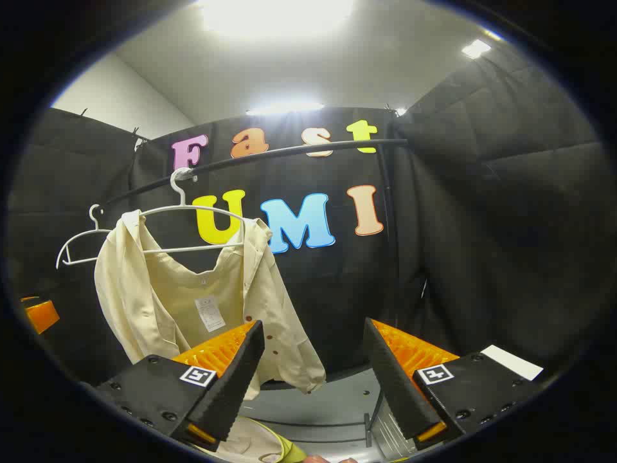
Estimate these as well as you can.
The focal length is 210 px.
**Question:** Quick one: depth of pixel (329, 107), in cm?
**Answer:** 111.2 cm

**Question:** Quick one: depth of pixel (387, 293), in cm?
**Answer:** 106.7 cm

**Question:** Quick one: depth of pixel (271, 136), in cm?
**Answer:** 106.7 cm

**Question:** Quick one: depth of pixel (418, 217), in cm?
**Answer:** 96.2 cm

